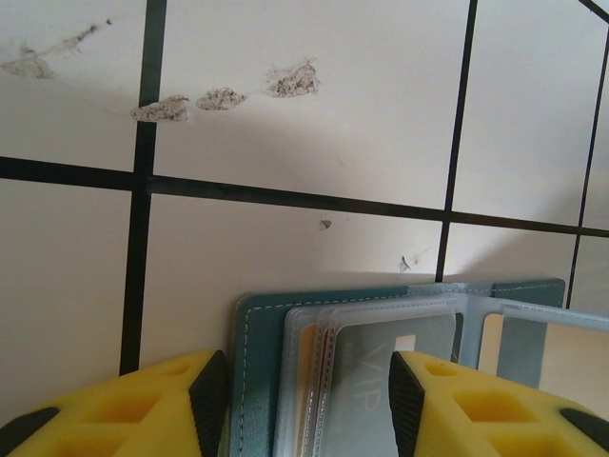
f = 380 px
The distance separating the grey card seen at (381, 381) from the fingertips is 1.2 in.
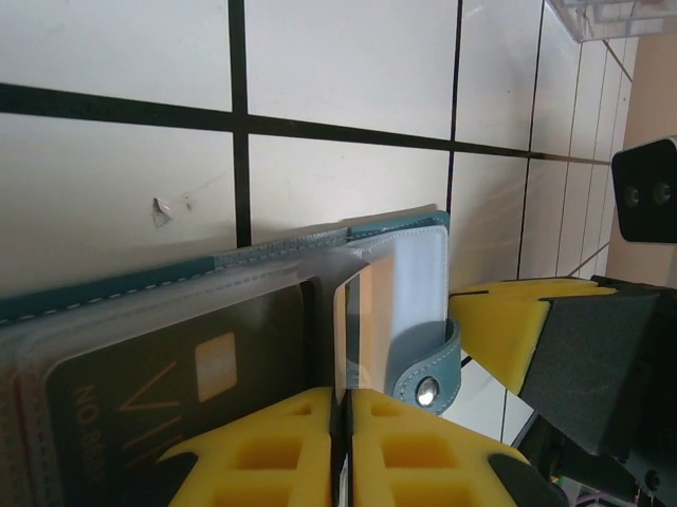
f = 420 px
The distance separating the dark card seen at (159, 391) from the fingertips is 1.6 in.
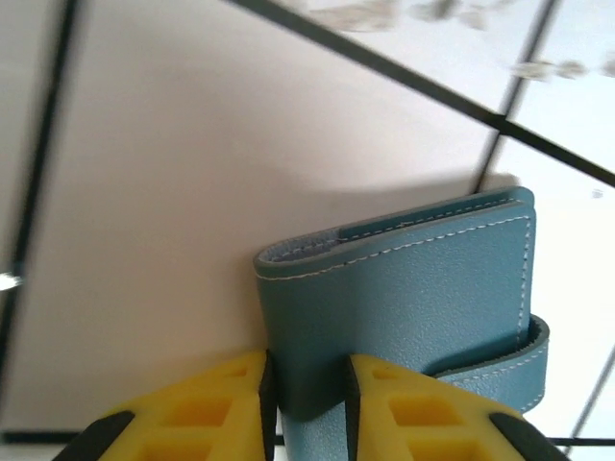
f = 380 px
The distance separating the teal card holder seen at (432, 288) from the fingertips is 1.4 in.
